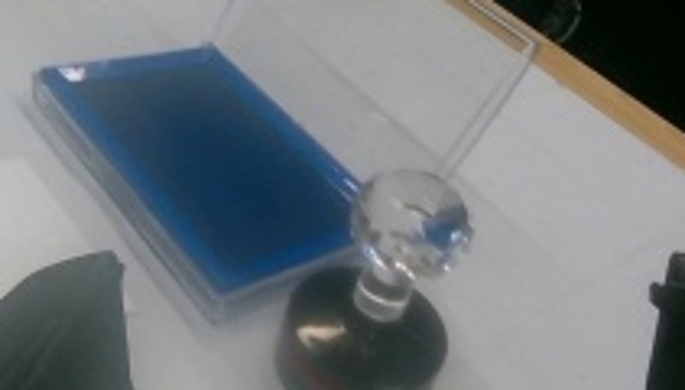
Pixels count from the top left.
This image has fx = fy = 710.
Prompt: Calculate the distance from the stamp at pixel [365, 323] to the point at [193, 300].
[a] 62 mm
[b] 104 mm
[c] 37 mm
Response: a

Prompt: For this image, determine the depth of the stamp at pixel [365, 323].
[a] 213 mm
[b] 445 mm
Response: a

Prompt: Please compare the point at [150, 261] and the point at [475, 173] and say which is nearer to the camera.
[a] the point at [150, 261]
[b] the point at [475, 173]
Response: a

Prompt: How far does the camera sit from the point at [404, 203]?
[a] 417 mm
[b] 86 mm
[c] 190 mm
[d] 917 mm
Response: c

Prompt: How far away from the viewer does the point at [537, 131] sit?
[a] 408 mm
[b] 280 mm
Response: a

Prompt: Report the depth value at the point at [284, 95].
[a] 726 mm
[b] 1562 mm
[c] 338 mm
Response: c

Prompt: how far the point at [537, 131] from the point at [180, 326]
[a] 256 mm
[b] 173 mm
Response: a

